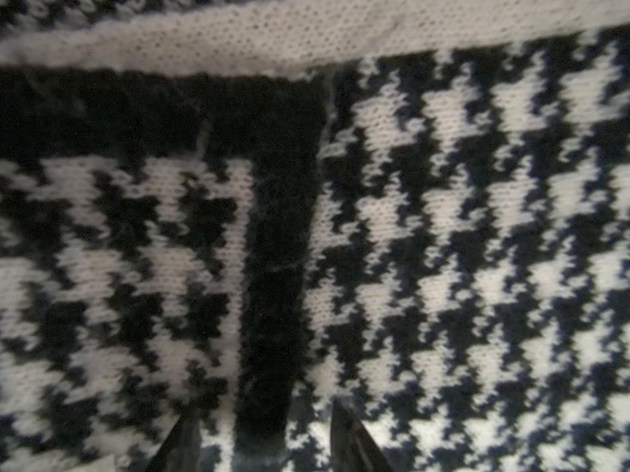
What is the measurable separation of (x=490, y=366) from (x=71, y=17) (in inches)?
6.27

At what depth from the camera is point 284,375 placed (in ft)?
0.344

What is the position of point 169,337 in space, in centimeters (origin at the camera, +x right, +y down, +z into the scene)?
(-4.3, 2.8, 9.0)

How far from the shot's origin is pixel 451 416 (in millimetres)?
123

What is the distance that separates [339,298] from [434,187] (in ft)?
0.136

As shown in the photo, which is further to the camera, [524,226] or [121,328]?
[524,226]

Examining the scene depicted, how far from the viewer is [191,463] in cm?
7.9

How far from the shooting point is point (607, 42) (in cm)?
9.9

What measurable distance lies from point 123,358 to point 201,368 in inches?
0.91

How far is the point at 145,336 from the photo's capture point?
88mm

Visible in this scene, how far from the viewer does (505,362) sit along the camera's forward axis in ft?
0.395

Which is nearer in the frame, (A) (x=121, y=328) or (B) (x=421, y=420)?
(A) (x=121, y=328)

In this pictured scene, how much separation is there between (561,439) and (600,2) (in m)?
0.135

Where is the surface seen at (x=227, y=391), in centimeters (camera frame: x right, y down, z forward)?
(-2.9, 4.7, 10.1)

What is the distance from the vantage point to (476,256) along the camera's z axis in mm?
108

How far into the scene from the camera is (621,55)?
0.330ft

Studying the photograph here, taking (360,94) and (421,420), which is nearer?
(360,94)

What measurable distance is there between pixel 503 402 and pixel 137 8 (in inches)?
6.40

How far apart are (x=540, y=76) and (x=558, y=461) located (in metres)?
0.132

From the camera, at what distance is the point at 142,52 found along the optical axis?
76 mm

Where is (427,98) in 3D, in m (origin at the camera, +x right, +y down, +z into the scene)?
(0.029, -0.035, 0.093)
